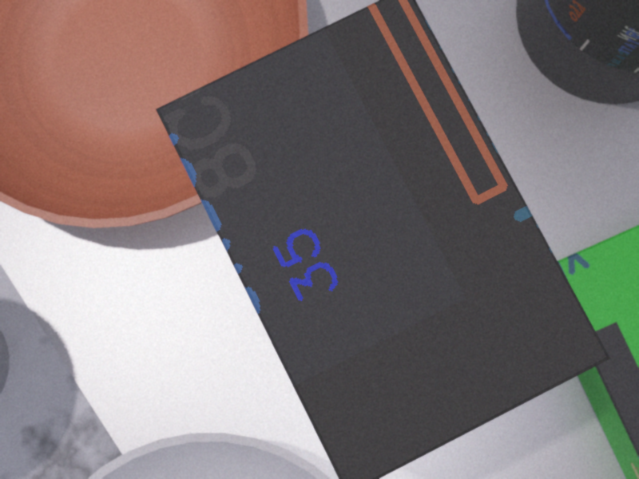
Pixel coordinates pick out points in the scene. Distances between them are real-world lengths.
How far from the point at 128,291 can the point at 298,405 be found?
0.259 ft

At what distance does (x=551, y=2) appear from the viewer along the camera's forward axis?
0.321m

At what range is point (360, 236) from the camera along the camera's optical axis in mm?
195

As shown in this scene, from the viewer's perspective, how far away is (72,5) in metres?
0.364

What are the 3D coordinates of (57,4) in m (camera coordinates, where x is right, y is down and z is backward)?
(-0.105, -0.094, -0.364)

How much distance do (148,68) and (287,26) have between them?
60 millimetres

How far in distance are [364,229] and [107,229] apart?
0.186m

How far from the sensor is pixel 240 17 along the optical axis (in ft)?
1.177

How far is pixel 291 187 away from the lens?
196mm

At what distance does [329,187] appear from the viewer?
0.196 meters

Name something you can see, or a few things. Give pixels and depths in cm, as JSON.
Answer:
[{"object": "box", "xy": [380, 239], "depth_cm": 19.5}]

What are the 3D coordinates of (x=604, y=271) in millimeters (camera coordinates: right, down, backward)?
(101, 11, -321)

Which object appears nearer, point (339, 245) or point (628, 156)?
point (339, 245)

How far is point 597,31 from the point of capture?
0.305 meters

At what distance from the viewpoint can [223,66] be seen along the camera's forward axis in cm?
36.1

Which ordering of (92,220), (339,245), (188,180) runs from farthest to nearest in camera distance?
(188,180), (92,220), (339,245)

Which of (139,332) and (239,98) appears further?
(139,332)

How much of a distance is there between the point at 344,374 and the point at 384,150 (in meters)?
0.049
